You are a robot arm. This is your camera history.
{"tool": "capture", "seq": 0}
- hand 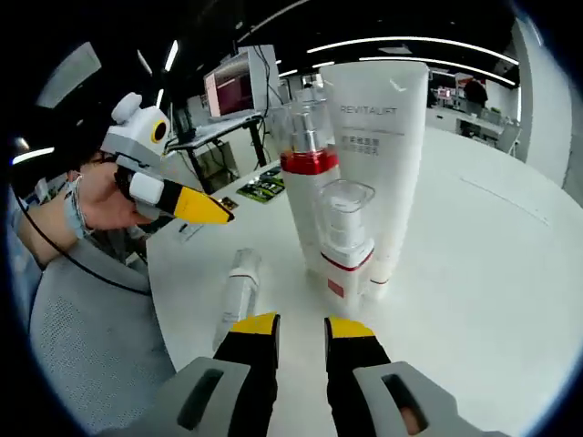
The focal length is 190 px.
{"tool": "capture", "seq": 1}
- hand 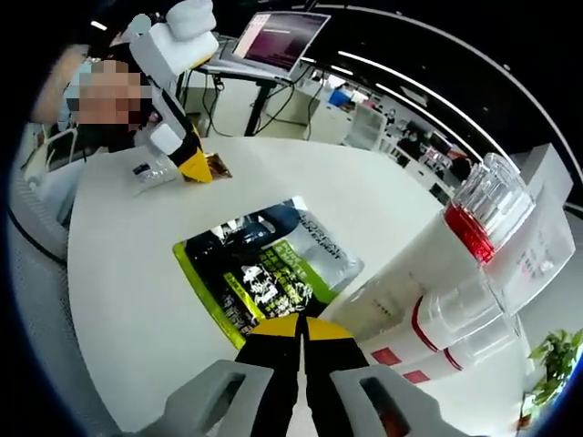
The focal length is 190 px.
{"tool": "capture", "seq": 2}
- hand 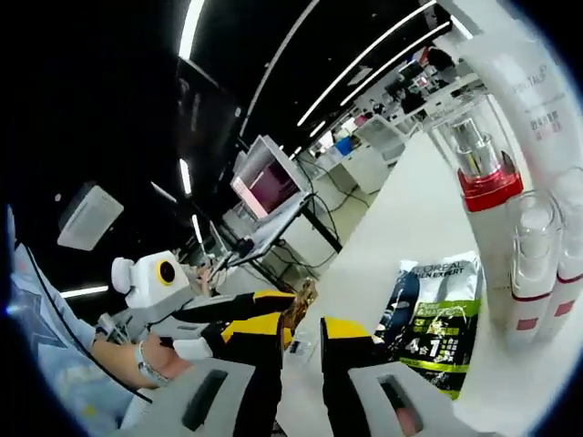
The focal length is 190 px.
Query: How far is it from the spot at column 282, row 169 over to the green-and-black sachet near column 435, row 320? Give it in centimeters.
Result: About 55.3 cm.
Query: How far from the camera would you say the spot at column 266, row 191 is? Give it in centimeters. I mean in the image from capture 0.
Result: About 37.1 cm.
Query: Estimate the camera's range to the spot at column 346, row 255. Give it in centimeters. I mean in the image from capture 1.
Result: 21.2 cm from the camera.
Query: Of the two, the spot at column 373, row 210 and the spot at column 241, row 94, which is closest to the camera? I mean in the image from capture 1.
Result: Should be the spot at column 373, row 210.
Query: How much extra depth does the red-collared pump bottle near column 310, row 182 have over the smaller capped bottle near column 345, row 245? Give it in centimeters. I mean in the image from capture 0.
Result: That's about 2.4 cm.
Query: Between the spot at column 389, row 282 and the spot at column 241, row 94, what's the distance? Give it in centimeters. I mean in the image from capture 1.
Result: approx 188.1 cm
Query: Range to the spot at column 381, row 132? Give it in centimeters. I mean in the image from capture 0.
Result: It's roughly 8.2 cm from the lens.
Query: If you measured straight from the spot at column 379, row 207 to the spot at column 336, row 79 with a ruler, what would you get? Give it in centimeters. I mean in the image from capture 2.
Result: Close to 468.9 cm.
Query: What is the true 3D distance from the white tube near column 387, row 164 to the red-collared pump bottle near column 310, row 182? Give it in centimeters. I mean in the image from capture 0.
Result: Roughly 5.5 cm in a straight line.
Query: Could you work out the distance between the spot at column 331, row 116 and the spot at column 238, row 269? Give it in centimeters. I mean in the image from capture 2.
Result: My estimate is 473.5 cm.
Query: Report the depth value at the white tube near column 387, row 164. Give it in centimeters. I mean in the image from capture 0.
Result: Depth: 9.0 cm.
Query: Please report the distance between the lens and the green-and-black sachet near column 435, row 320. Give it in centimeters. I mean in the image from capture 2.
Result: The depth is 13.6 cm.
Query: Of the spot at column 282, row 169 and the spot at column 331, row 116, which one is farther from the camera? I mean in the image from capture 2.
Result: The spot at column 331, row 116 is further.
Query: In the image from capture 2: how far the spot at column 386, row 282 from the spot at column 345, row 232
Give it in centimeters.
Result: Best guess: 223.4 cm.
